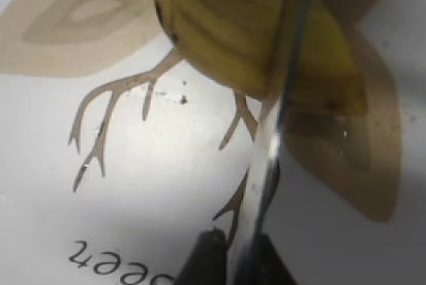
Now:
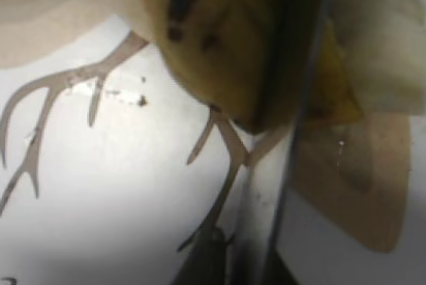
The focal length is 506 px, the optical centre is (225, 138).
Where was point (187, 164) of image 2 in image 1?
[219, 149]
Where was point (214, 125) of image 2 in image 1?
[240, 119]
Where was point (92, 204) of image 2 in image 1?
[152, 176]
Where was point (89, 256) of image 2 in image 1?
[150, 214]
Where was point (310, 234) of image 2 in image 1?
[312, 202]
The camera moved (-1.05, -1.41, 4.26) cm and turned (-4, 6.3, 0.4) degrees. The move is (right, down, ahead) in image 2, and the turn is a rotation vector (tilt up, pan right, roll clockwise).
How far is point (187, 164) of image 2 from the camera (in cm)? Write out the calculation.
Same point in image 1: (219, 149)
Lens distortion: small
Without the rotation = (219, 149) rotated by (4, -6.3, -0.4) degrees = (163, 114)
Parallax in y = 114 - 164 = -50 px
Pixels from centre = 114 - 138 = -24 px
Depth = (focal length * move down - pixels from centre * move ahead) / parallax = (506 * (-1.41) - (-24) * 4.26) / (-50) = (-713.46 - (-102.24)) / (-50) = -611.22 / (-50) = 12.2 cm
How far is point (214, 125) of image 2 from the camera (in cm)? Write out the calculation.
Same point in image 1: (240, 119)
Lens distortion: small
Without the rotation = (240, 119) rotated by (4, -6.3, -0.4) degrees = (184, 83)
Parallax in y = 83 - 125 = -42 px
Pixels from centre = 83 - 138 = -55 px
Depth = (focal length * move down - pixels from centre * move ahead) / parallax = (506 * (-1.41) - (-55) * 4.26) / (-42) = (-713.46 - (-234.3)) / (-42) = -479.16 / (-42) = 11.4 cm
